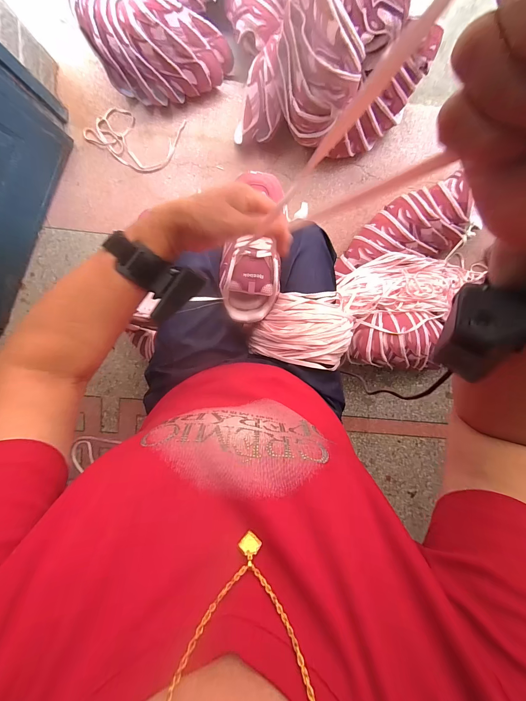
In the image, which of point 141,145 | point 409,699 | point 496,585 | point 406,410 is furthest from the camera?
point 406,410

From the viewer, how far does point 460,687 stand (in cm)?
15.2

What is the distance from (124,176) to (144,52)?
32.3cm

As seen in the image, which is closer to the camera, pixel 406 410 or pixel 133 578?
pixel 133 578

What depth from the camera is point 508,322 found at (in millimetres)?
128

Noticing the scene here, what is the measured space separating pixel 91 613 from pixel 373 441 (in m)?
1.06

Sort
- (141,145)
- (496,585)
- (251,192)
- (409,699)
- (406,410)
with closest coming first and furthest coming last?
1. (409,699)
2. (496,585)
3. (251,192)
4. (141,145)
5. (406,410)

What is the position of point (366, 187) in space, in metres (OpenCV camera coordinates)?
(0.342, -0.543, 0.884)

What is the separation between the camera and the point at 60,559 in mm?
176

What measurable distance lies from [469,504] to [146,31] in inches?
46.41

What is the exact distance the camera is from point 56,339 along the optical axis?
258 mm

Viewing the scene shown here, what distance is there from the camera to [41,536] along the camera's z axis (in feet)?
0.61

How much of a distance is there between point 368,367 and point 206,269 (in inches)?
27.99

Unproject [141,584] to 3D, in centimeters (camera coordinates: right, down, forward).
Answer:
(-6.7, 13.0, 17.1)

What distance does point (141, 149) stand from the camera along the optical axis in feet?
2.86

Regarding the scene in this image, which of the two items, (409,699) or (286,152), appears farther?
(286,152)

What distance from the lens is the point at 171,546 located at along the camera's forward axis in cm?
18.8

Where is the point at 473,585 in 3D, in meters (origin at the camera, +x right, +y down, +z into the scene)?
(0.132, 0.145, 0.185)

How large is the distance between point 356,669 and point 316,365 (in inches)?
14.75

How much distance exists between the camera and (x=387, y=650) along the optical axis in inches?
6.31

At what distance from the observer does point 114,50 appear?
2.397 feet

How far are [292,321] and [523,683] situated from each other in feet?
1.34

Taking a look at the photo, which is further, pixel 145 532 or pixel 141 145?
pixel 141 145
